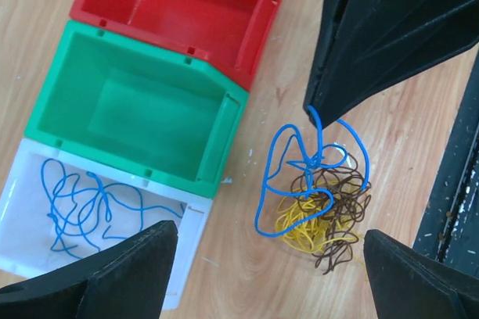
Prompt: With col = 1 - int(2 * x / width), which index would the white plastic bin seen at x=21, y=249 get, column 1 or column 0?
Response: column 1

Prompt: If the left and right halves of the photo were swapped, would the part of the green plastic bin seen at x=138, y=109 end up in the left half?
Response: no

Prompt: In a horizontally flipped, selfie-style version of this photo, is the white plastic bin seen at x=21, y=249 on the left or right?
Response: right

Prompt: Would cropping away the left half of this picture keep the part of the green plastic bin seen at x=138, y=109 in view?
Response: no

